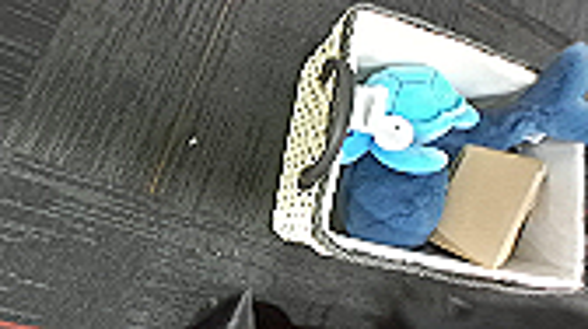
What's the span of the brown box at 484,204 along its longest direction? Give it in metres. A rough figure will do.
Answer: 0.14 metres end to end.
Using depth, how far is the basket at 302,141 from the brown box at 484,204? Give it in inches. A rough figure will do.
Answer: About 9 inches.
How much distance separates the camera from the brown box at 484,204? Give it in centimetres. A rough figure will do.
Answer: I'd say 38 centimetres.
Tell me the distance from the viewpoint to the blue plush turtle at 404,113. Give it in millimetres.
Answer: Approximately 399 millimetres.
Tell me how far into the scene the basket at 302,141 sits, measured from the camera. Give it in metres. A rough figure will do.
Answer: Close to 0.43 metres.
